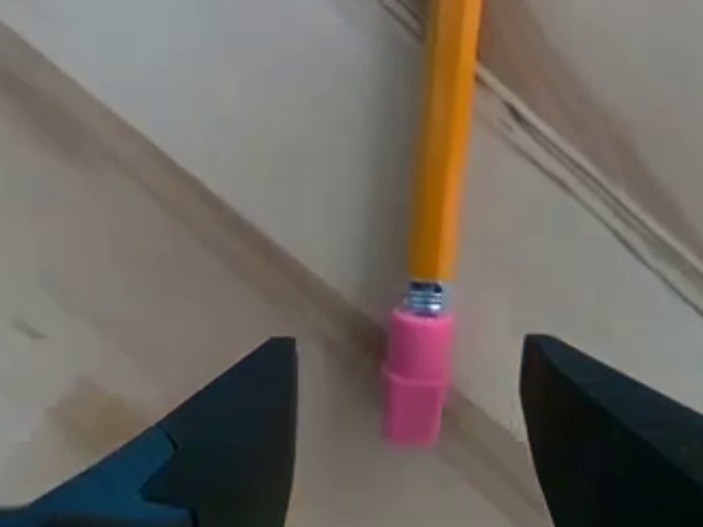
Question: Which is nearer to bumping into the bottom border of the picture: the orange pencil at (451, 95) or the pink eraser cap at (412, 375)?
Answer: the pink eraser cap

Question: Turn the image a quarter turn counterclockwise. Which of the pink eraser cap at (412, 375) or the orange pencil at (451, 95) would then be further right?
Answer: the pink eraser cap

